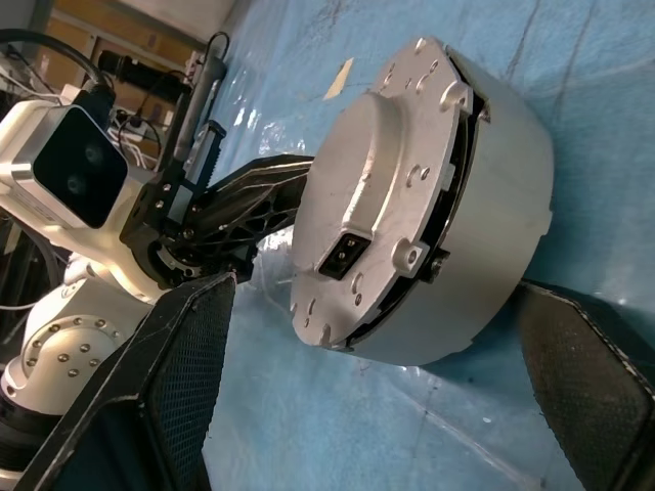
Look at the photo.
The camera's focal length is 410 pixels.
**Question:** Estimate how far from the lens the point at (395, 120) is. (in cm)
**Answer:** ~9.6cm.

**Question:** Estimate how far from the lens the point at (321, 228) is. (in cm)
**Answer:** ~10.7cm.

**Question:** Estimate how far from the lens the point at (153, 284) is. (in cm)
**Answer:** ~19.2cm.

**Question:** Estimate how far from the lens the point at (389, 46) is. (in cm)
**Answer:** ~20.3cm.

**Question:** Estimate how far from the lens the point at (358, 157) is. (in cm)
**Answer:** ~9.7cm.

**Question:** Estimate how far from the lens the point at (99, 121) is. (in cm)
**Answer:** ~18.4cm.

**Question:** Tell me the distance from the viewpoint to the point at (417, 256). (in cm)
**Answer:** ~7.9cm.

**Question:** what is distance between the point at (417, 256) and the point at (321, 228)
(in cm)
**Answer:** ~3.4cm.

